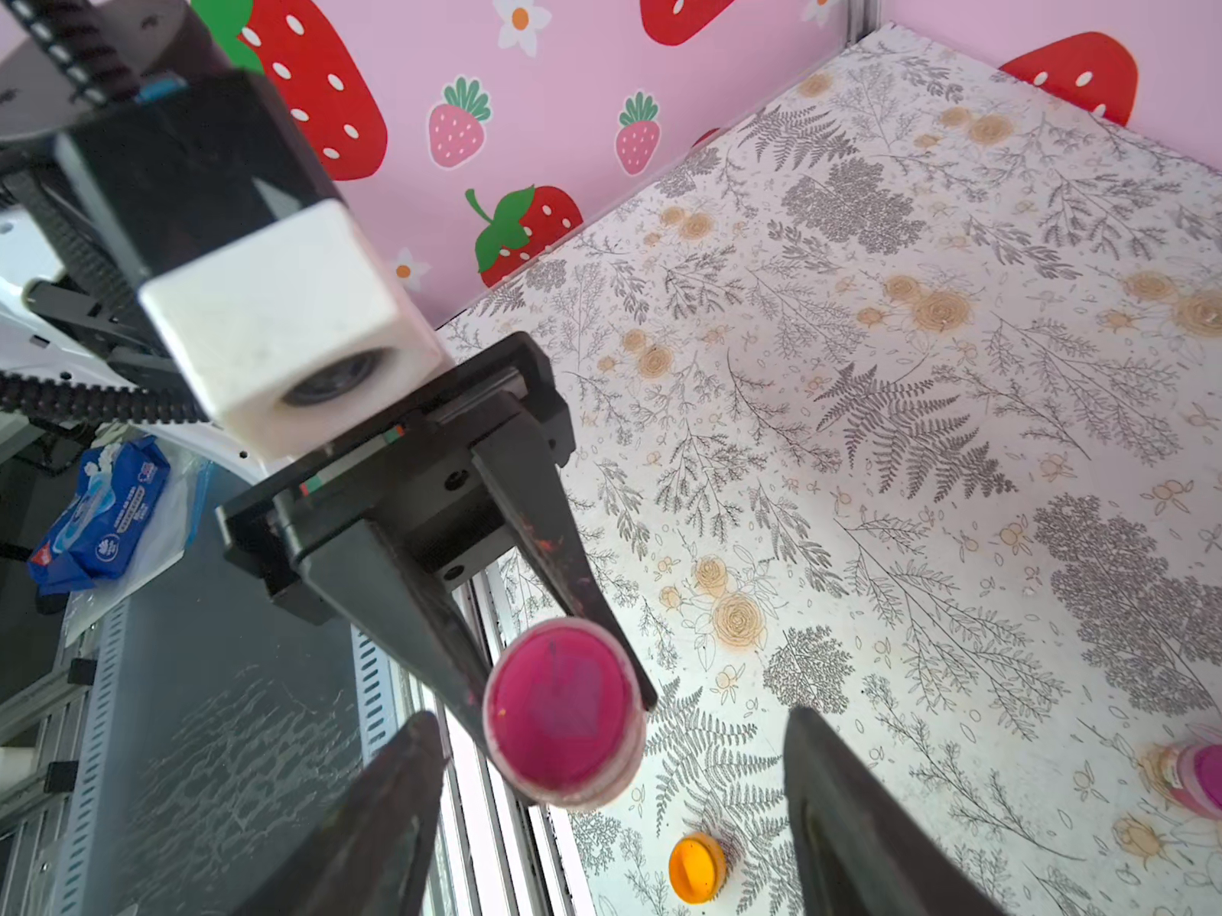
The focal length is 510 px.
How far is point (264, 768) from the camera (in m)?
0.499
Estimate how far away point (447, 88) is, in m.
0.575
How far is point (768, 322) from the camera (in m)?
0.523
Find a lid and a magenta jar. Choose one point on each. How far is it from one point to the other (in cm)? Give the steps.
Lid: at (558, 696), depth ~ 10.3 cm
Magenta jar: at (1206, 781), depth ~ 26.4 cm
Difference in the image plane ~ 33.7 cm
Depth difference = 26.4 - 10.3 = 16.1 cm
Total distance = sqrt(difference in the image plane**2 + depth difference**2) = sqrt(33.7**2 + 16.1**2) = 37.3 cm
